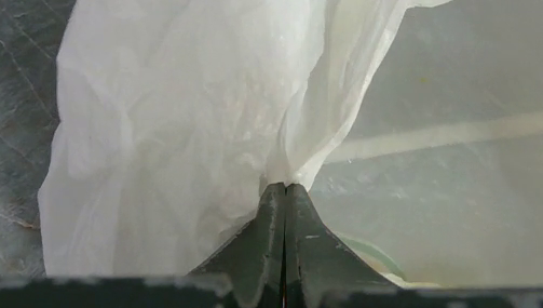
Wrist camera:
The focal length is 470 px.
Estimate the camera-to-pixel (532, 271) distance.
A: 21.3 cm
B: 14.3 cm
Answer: A
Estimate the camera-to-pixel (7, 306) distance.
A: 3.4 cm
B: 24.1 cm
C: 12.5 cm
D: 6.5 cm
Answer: A
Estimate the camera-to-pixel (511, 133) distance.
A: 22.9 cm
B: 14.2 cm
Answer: A
